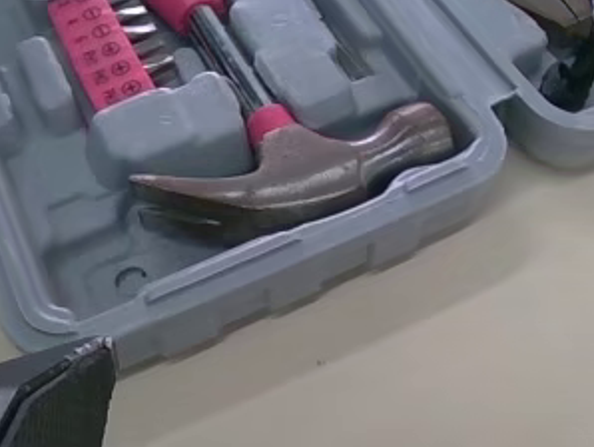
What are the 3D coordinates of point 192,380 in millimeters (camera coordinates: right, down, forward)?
(-23, 35, 172)

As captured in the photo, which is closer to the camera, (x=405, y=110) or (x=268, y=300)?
(x=268, y=300)

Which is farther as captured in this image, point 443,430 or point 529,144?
point 529,144

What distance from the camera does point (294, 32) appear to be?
8.37 inches

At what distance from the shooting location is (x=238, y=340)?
0.18 metres

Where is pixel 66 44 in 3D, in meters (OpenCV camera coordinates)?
(-0.060, -0.047, 0.211)

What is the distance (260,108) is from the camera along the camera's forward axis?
0.20 m

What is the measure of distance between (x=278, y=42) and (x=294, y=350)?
3.29 inches

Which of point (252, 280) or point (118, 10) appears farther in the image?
point (118, 10)

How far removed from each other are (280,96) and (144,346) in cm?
7.5

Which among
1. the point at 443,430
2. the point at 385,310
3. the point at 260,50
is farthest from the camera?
the point at 260,50

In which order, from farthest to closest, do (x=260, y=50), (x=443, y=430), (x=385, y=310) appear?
(x=260, y=50) → (x=385, y=310) → (x=443, y=430)

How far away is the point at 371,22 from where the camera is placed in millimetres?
213

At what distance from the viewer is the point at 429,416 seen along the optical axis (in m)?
0.16

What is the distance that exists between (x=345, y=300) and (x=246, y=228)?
0.095 ft

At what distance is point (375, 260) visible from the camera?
182 millimetres

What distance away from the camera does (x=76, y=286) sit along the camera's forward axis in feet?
0.58

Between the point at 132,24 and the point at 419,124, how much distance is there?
0.09 metres

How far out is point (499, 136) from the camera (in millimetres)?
185

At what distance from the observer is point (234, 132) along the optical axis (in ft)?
0.64

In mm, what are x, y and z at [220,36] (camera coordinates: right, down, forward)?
(-20, -50, 215)

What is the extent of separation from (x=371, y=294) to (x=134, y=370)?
0.06 metres

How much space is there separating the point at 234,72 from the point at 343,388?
0.09m
